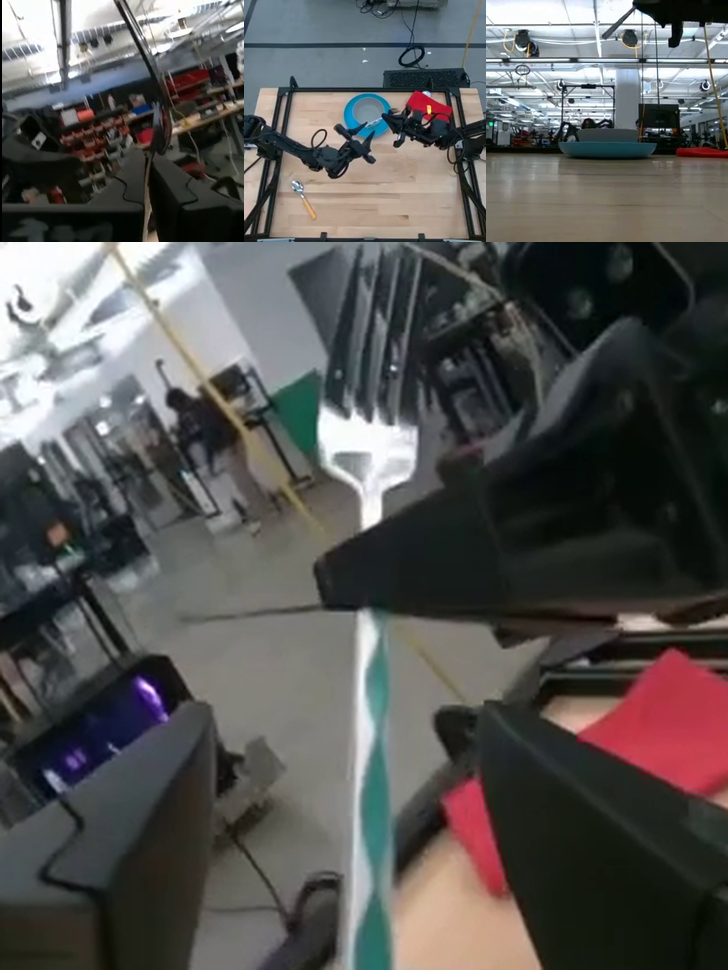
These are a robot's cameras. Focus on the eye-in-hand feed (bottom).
Question: Give an estimate of the distance between the surface at column 71, row 666 and the surface at column 8, row 641.
[A] 45.6 cm [B] 71.5 cm
Answer: [A] 45.6 cm

Question: Between the surface at column 68, row 320 and the surface at column 697, row 680, which is at greater depth?
[A] the surface at column 697, row 680 [B] the surface at column 68, row 320
Answer: [B] the surface at column 68, row 320

Question: So how far away from us is the surface at column 451, row 961 in this picture?
[A] 48.8 cm [B] 105.3 cm [C] 71.7 cm
Answer: [A] 48.8 cm

Question: depth check: the surface at column 8, row 641 vs the surface at column 719, row 373, which is farther
[A] the surface at column 719, row 373 [B] the surface at column 8, row 641
Answer: [B] the surface at column 8, row 641

